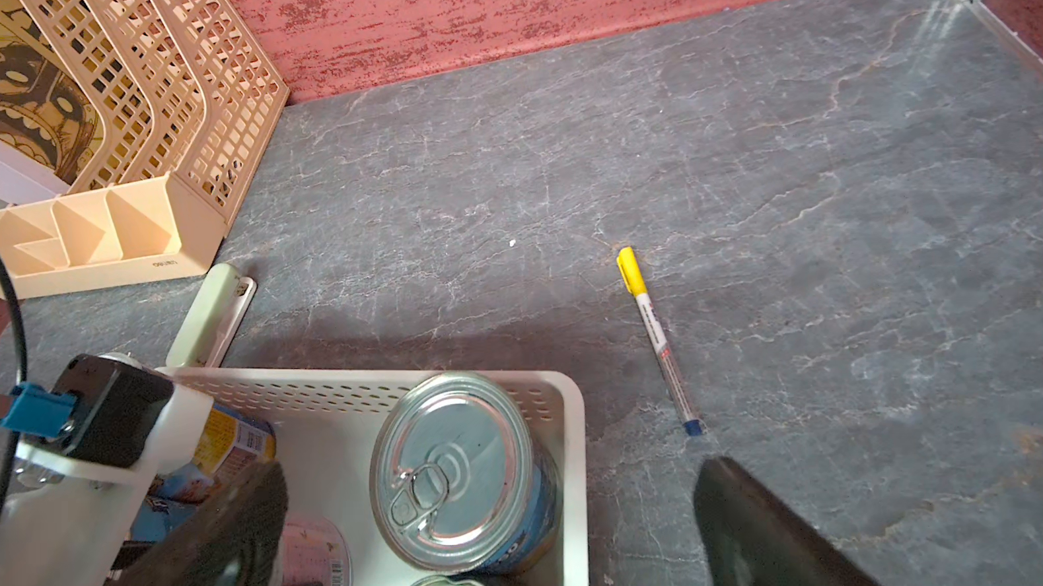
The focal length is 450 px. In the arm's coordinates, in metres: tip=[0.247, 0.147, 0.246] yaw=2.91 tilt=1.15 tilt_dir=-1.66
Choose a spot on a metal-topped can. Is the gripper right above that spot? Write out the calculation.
Metal-topped can: at (461, 471)
Spot straight below the gripper: (578, 554)
Offset right in the image ≈ -0.051 m
Offset up in the image ≈ 0.031 m
Image right, in the arm's axes = (cos(yaw), sin(yaw)) = (cos(2.91), sin(2.91)) = (-0.973, 0.230)
Image up, in the arm's axes = (-sin(yaw), cos(yaw)) = (-0.230, -0.973)
Move = offset right × image right + offset up × image up = -0.051 × (-0.973, 0.230) + 0.031 × (-0.230, -0.973) = (0.042, -0.042) m
Target = tip + move = (0.247, 0.147) + (0.042, -0.042) = (0.289, 0.105) m
Distance to move = √(0.042² + (-0.042)²) = 0.059 m
Lined up (within 0.02 m)? 0.059 ≥ 0.02, so no
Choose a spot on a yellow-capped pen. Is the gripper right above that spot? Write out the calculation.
Yellow-capped pen: at (660, 340)
Spot straight below the gripper: (578, 554)
Offset right in the image ≈ 0.065 m
Offset up in the image ≈ 0.128 m
Image right, in the arm's axes = (cos(yaw), sin(yaw)) = (cos(2.91), sin(2.91)) = (-0.973, 0.230)
Image up, in the arm's axes = (-sin(yaw), cos(yaw)) = (-0.230, -0.973)
Move = offset right × image right + offset up × image up = 0.065 × (-0.973, 0.230) + 0.128 × (-0.230, -0.973) = (-0.093, -0.110) m
Target = tip + move = (0.247, 0.147) + (-0.093, -0.110) = (0.154, 0.037) m
Distance to move = √((-0.093)² + (-0.110)²) = 0.144 m
Lined up (within 0.02 m)? 0.144 ≥ 0.02, so no
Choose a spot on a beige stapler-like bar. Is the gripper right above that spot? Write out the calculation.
Beige stapler-like bar: at (207, 312)
Spot straight below the gripper: (578, 554)
Offset right in the image ≈ -0.337 m
Offset up in the image ≈ 0.186 m
Image right, in the arm's axes = (cos(yaw), sin(yaw)) = (cos(2.91), sin(2.91)) = (-0.973, 0.230)
Image up, in the arm's axes = (-sin(yaw), cos(yaw)) = (-0.230, -0.973)
Move = offset right × image right + offset up × image up = -0.337 × (-0.973, 0.230) + 0.186 × (-0.230, -0.973) = (0.285, -0.258) m
Target = tip + move = (0.247, 0.147) + (0.285, -0.258) = (0.532, -0.111) m
Distance to move = √(0.285² + (-0.258)²) = 0.384 m
Lined up (within 0.02 m)? 0.384 ≥ 0.02, so no
